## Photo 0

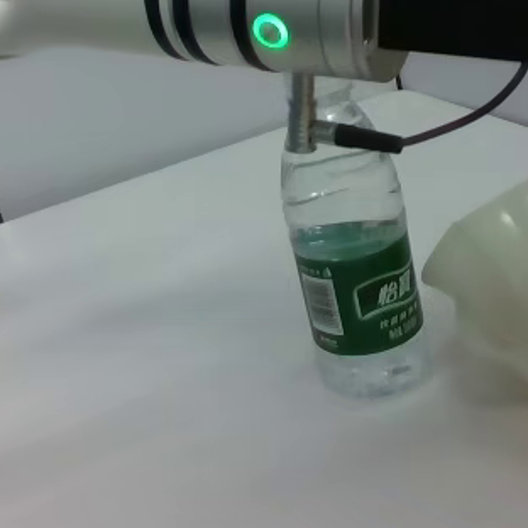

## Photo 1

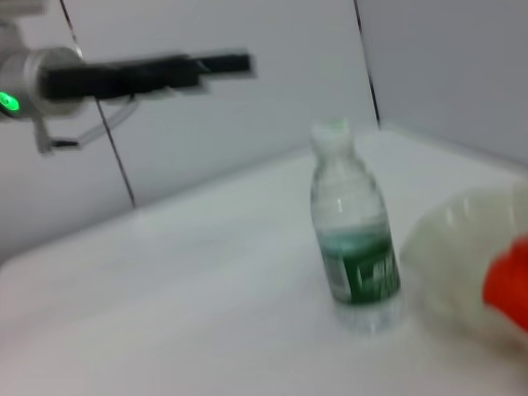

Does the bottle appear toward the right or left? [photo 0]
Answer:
Right.
